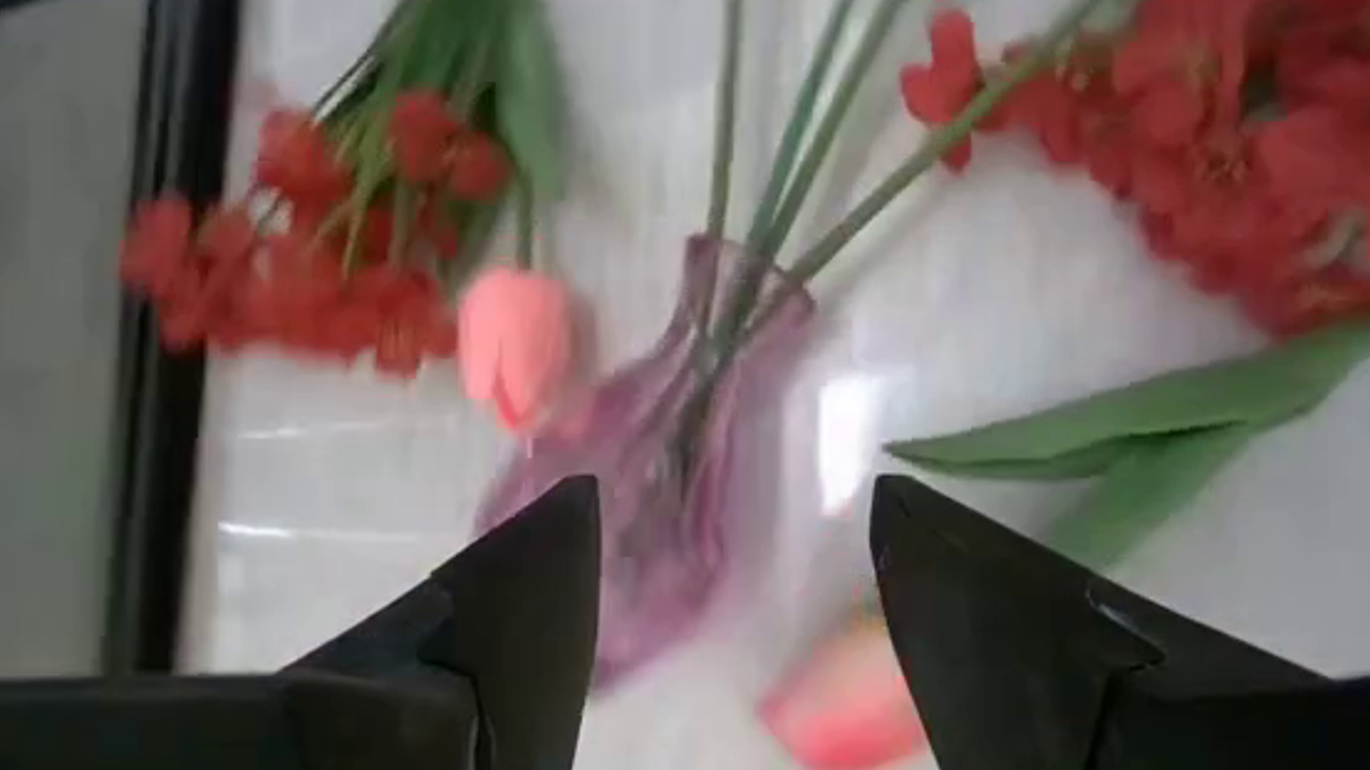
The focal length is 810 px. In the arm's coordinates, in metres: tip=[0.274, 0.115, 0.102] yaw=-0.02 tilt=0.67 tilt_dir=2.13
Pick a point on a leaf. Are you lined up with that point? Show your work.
Leaf: pixel (1158, 479)
Where the gripper would land if it went straight down: (869, 523)
Gap right in the picture ~ 0.064 m
Gap up in the picture ~ 0.008 m
Picture right, in the arm's axes = (cos(yaw), sin(yaw)) = (cos(-0.02), sin(-0.02)) = (1.000, -0.020)
Picture up, in the arm's axes = (-sin(yaw), cos(yaw)) = (0.020, 1.000)
Move = gap right * picture right + gap up * picture up = 0.064 * (1.000, -0.020) + 0.008 * (0.020, 1.000) = (0.064, 0.007) m
Goal = tip + move = (0.274, 0.115) + (0.064, 0.007) = (0.338, 0.122) m
Length of the move = sqrt(0.064**2 + 0.007**2) = 0.064 m
Lined up (within 0.02 m)? 0.064 >= 0.02, so no
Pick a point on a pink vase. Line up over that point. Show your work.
Pink vase: pixel (645, 434)
Where the gripper would land if it went straight down: (869, 523)
Gap right in the picture ~ -0.055 m
Gap up in the picture ~ 0.024 m
Picture right, in the arm's axes = (cos(yaw), sin(yaw)) = (cos(-0.02), sin(-0.02)) = (1.000, -0.020)
Picture up, in the arm's axes = (-sin(yaw), cos(yaw)) = (0.020, 1.000)
Move = gap right * picture right + gap up * picture up = -0.055 * (1.000, -0.020) + 0.024 * (0.020, 1.000) = (-0.055, 0.025) m
Goal = tip + move = (0.274, 0.115) + (-0.055, 0.025) = (0.219, 0.140) m
Length of the move = sqrt((-0.055)**2 + 0.025**2) = 0.060 m
Lined up before the move (within 0.02 m)? 0.060 >= 0.02, so no
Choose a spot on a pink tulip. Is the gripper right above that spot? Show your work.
Pink tulip: pixel (519, 303)
Where the gripper would land if it went straight down: (869, 523)
Gap right in the picture ~ -0.085 m
Gap up in the picture ~ 0.059 m
Picture right, in the arm's axes = (cos(yaw), sin(yaw)) = (cos(-0.02), sin(-0.02)) = (1.000, -0.020)
Picture up, in the arm's axes = (-sin(yaw), cos(yaw)) = (0.020, 1.000)
Move = gap right * picture right + gap up * picture up = -0.085 * (1.000, -0.020) + 0.059 * (0.020, 1.000) = (-0.084, 0.061) m
Goal = tip + move = (0.274, 0.115) + (-0.084, 0.061) = (0.190, 0.176) m
Length of the move = sqrt((-0.084)**2 + 0.061**2) = 0.104 m
Lined up (within 0.02 m)? 0.104 >= 0.02, so no
